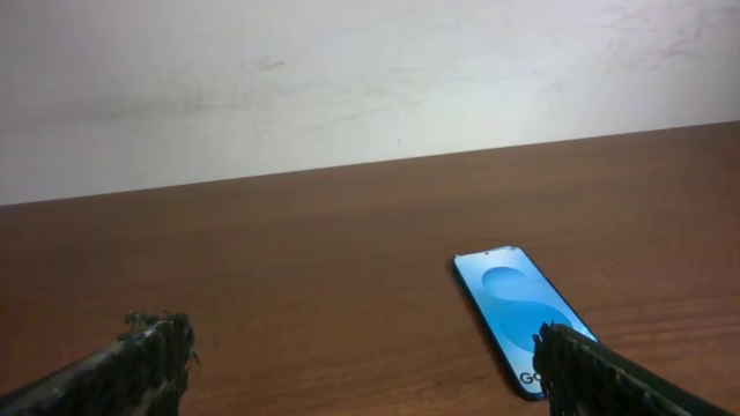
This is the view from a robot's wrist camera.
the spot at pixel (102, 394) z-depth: 6.6 cm.
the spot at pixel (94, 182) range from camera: 58.3 cm.
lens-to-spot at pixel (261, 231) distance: 46.9 cm.
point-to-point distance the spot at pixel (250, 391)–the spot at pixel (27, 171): 55.3 cm.
